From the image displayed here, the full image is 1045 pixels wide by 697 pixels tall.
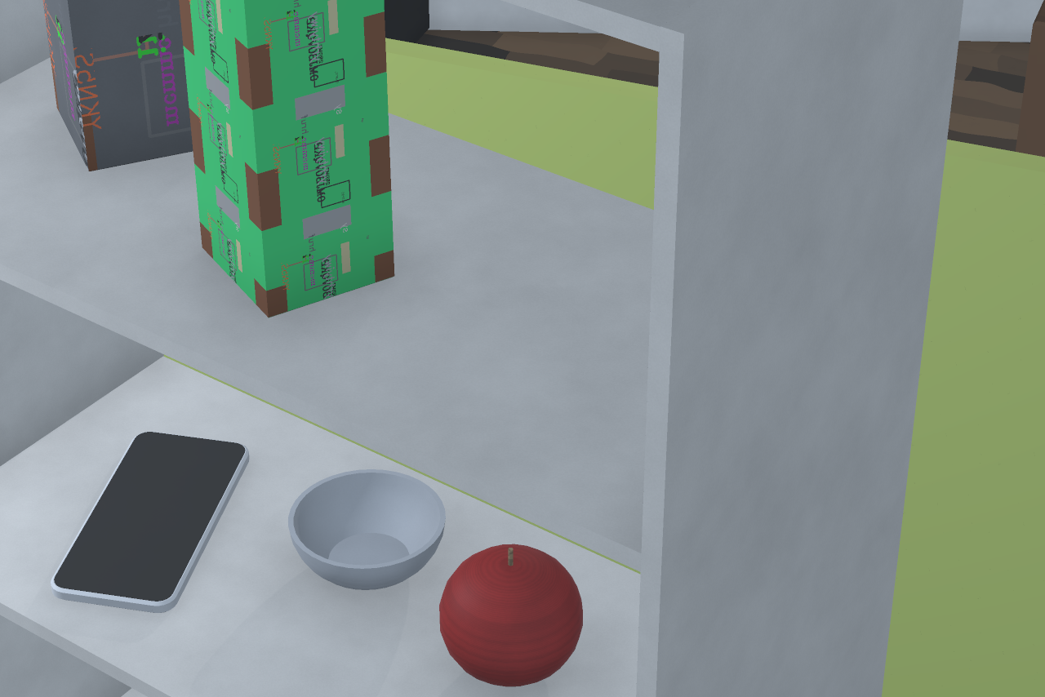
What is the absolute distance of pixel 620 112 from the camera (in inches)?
64.30

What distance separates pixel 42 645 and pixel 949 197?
2.181 ft

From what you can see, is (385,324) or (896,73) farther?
(385,324)

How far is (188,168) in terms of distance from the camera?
1.201 m

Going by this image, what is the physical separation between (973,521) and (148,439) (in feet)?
2.113

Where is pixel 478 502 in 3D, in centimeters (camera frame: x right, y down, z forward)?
(-2.6, 8.9, 135.5)

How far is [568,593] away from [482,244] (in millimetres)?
193

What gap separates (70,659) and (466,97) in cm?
48.5

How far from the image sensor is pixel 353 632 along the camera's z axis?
1263 mm

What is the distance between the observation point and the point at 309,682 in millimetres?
1231

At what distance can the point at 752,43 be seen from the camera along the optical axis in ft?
2.796

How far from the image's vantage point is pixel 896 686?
5.995 feet

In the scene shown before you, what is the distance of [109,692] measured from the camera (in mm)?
1553

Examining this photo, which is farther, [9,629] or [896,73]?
[9,629]

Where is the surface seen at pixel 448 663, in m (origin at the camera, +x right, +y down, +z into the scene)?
(-0.039, 0.167, 1.243)

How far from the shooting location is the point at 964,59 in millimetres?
4109

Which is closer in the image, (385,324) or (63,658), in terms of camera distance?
(385,324)
